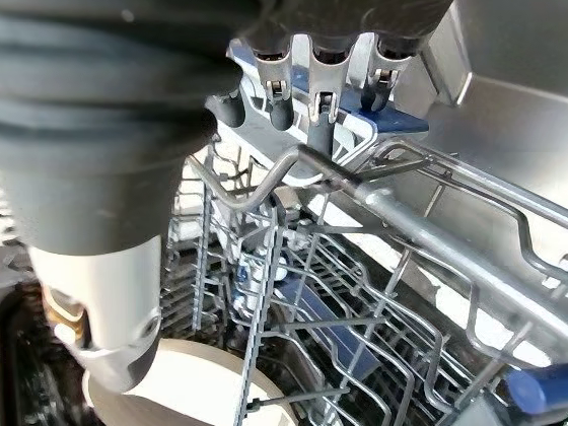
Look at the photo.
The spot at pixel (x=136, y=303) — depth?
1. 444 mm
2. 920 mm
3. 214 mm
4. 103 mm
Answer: 4
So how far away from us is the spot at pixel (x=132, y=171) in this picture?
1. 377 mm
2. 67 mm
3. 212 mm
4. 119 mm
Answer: 2
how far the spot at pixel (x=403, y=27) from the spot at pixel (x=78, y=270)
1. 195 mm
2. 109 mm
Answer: 2
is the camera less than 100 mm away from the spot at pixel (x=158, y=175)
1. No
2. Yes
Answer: 2
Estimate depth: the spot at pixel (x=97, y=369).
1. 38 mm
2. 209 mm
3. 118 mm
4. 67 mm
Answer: 3
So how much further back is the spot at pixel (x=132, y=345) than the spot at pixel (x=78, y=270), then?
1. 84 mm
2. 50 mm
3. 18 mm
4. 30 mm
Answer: 4
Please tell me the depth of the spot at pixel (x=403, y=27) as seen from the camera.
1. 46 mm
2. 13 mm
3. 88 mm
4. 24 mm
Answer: 3
